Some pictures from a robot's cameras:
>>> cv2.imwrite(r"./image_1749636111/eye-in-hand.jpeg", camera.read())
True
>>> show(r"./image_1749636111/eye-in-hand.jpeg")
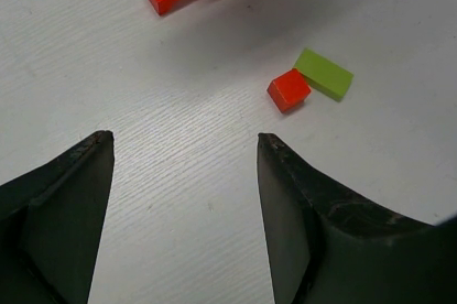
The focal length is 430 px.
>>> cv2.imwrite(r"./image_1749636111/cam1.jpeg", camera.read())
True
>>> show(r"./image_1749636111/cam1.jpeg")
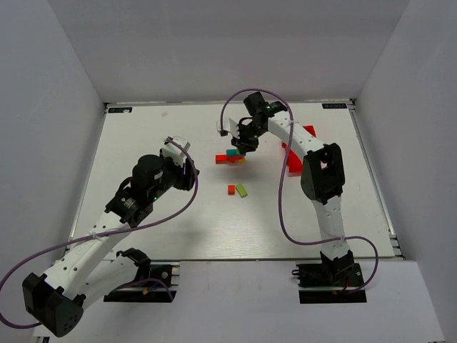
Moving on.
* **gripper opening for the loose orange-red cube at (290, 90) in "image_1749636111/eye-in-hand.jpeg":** 3 centimeters.
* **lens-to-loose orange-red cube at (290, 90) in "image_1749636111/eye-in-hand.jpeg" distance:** 36 centimeters.
